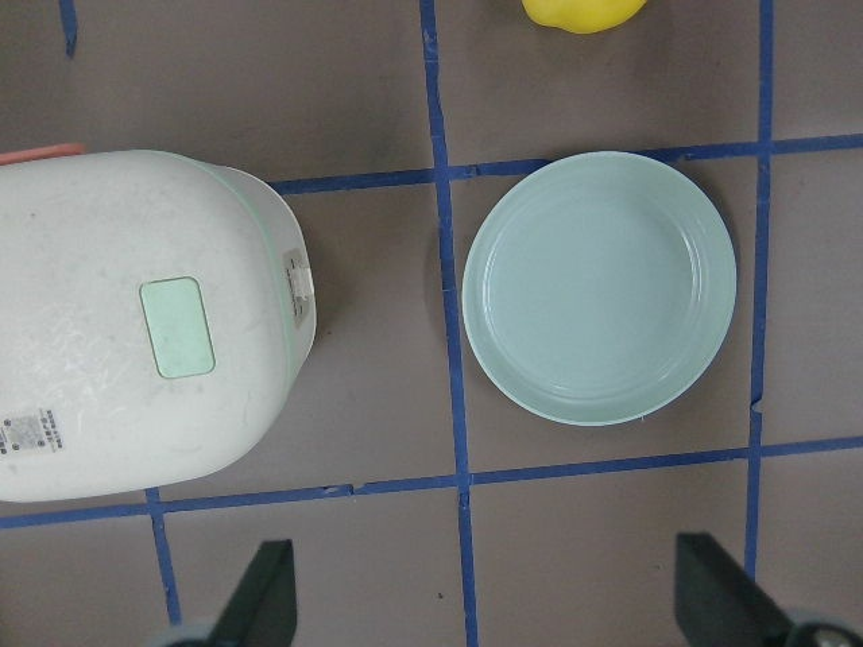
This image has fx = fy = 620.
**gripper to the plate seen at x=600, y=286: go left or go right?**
right

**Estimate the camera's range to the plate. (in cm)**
46.5 cm

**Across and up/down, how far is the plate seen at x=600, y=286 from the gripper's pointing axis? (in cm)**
11.1 cm to the right, 5.7 cm up

